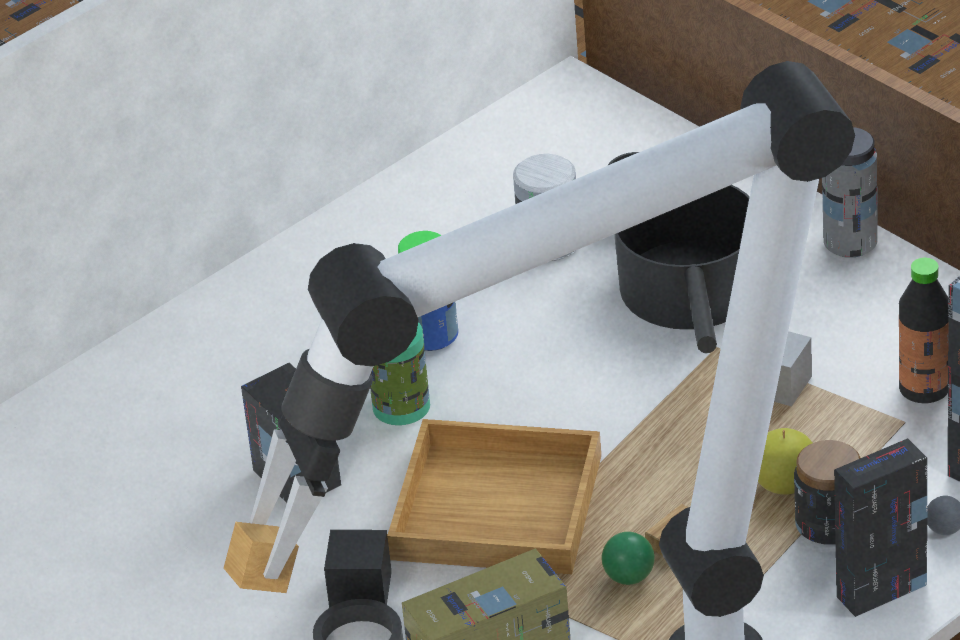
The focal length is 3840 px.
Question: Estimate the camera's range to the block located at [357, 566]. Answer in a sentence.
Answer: The block located at [357, 566] lies at roughly 4.08 meters from the camera.

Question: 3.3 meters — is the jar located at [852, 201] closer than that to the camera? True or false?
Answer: false

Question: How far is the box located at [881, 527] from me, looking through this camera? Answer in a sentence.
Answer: From where the picture was taken, the box located at [881, 527] is about 3.99 meters away.

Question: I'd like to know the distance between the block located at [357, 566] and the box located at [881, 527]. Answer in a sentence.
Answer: In the real scene, the block located at [357, 566] and the box located at [881, 527] are separated by 0.56 meters, point to point.

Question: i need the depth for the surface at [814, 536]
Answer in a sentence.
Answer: Seen from the camera, the surface at [814, 536] lies at a depth of 4.13 meters.

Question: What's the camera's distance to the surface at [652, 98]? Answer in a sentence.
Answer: The range from the camera to the surface at [652, 98] is 4.87 meters.

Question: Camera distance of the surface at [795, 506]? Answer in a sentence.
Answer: The camera's distance to the surface at [795, 506] comes out to 4.14 meters.

